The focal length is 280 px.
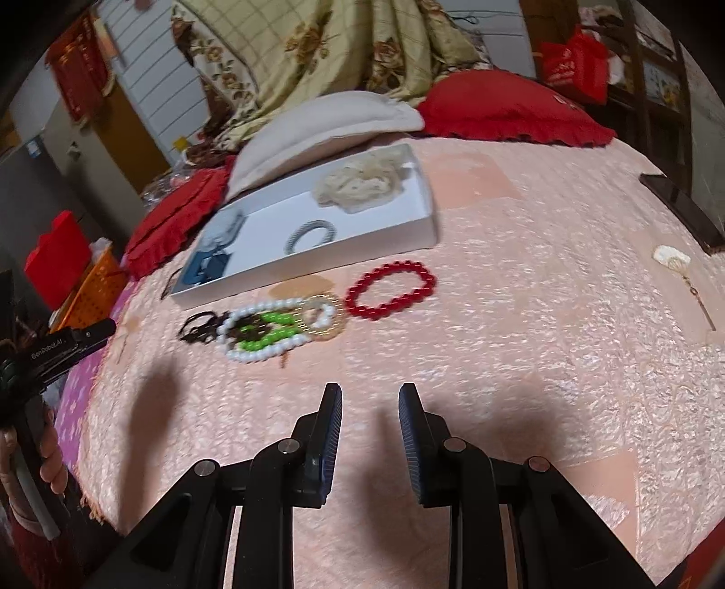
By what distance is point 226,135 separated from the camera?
760 millimetres

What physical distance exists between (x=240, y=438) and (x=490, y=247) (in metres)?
0.260

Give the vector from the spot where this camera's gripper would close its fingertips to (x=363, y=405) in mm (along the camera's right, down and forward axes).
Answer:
(-2, 18, 48)

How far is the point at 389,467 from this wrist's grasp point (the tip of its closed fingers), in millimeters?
54

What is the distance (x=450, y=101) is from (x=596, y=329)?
0.467 meters

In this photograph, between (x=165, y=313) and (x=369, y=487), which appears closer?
(x=369, y=487)

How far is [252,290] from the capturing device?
11.55 inches

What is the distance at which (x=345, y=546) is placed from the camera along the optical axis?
0.124 metres

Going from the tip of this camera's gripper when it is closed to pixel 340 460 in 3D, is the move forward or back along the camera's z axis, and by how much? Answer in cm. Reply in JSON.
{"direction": "forward", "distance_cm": 3.0}

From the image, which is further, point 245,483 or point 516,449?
point 516,449

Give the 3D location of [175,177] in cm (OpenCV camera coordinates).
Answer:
(-78.3, -59.3, 84.1)

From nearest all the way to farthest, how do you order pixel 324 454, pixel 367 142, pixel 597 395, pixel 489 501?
pixel 489 501 < pixel 324 454 < pixel 597 395 < pixel 367 142

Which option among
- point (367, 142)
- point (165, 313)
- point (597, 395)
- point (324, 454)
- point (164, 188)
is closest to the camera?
point (324, 454)

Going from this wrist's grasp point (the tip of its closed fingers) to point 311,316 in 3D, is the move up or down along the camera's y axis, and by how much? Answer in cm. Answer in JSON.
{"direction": "up", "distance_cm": 4.1}

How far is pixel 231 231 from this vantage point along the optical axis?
15.04 inches

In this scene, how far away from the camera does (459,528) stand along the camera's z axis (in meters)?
0.048

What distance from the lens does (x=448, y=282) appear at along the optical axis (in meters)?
0.213

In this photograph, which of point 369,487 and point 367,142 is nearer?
point 369,487

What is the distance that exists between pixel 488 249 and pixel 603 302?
0.360ft

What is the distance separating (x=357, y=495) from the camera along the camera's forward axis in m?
0.142

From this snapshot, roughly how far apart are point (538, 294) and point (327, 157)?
47.1 centimetres

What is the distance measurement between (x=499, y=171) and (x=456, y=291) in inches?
8.29

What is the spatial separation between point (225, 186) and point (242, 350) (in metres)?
0.402

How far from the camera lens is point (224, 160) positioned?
0.796 m

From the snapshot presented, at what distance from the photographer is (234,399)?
0.213 m

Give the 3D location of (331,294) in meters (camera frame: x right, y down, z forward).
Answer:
(-0.030, -0.024, 0.247)

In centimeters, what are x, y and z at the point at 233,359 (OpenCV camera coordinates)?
(-12.4, 3.6, 24.1)
